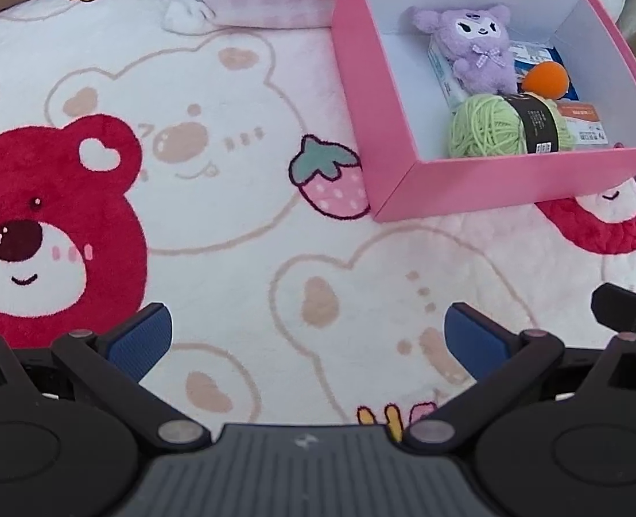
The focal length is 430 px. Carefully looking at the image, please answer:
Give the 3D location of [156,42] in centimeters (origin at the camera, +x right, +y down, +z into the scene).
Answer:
(-15.6, -20.5, 35.6)

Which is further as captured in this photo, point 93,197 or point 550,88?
point 550,88

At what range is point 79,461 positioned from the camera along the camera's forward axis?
0.05 m

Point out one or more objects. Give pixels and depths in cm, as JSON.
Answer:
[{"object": "blanket", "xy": [208, 175], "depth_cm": 34.0}]

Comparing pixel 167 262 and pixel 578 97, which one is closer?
pixel 167 262

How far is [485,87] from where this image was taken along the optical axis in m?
0.34

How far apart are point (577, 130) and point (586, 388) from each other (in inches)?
15.48

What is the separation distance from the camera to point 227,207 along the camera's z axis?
0.34m

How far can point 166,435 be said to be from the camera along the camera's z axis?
6.2cm

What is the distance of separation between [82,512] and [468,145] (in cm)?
33.5

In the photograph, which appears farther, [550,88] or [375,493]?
[550,88]

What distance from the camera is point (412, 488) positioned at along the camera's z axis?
52 millimetres

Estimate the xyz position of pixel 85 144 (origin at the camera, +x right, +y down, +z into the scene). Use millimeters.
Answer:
(-203, -95, 327)

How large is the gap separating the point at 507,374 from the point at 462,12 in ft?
1.27

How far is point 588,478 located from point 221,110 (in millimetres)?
367

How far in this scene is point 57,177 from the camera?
0.32 metres

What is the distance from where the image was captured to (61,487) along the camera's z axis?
4.6 centimetres

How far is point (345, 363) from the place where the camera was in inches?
12.26
